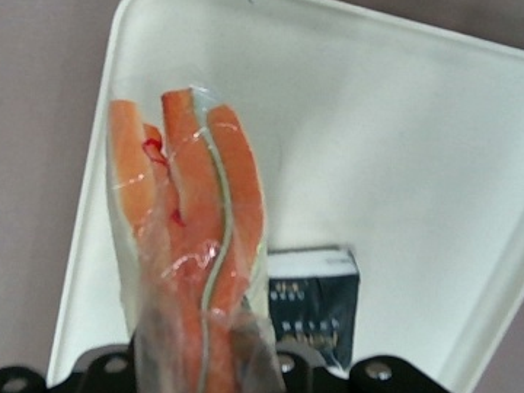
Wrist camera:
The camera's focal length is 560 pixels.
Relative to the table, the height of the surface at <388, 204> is 0.0 inches.
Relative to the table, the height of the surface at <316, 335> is 1.2 inches.
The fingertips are 5.4 inches off the table.
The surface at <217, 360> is 7.3 inches above the table.
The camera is 10.2 inches above the table.
